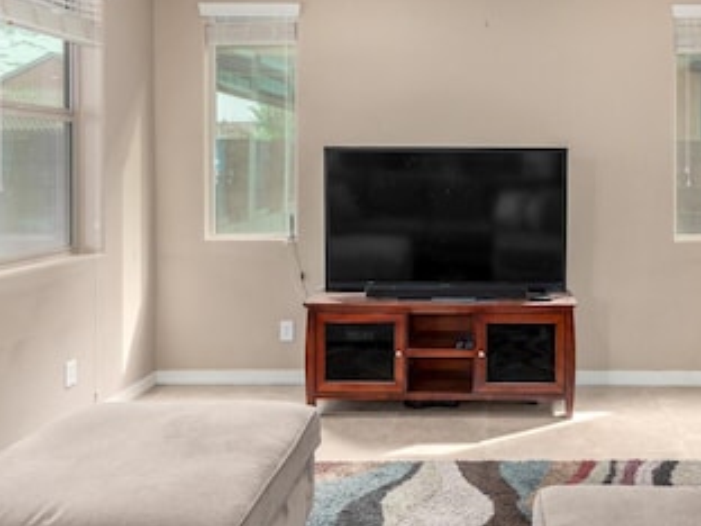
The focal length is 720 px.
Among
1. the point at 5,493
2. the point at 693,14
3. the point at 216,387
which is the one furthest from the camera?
the point at 216,387

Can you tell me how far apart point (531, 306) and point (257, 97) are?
2123mm

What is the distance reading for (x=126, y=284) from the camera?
4.42m

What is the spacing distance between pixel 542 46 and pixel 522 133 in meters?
0.55

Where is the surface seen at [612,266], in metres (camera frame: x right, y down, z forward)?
(1.59, 0.03, 4.20)

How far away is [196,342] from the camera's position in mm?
4745

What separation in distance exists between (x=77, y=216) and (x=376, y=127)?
1685 millimetres

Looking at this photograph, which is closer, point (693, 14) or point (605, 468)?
point (605, 468)

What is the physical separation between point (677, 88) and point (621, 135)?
18.1 inches

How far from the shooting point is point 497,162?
3.91 metres

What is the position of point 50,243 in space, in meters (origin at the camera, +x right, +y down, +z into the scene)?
(-1.45, -0.12, 3.93)

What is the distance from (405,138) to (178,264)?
159 cm

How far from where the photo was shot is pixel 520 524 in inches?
105

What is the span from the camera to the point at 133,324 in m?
4.52

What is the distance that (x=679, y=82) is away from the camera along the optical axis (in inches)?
159

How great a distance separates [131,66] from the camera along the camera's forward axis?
4.35 metres

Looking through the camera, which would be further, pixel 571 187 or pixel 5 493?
pixel 571 187

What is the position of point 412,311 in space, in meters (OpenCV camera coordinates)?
(0.35, 0.25, 3.94)

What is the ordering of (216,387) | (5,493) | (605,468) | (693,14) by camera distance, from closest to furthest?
(5,493) < (605,468) < (693,14) < (216,387)

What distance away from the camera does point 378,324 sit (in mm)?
3966

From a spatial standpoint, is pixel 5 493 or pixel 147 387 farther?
pixel 147 387

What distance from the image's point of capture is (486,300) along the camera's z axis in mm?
3874

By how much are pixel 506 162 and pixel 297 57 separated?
1473mm
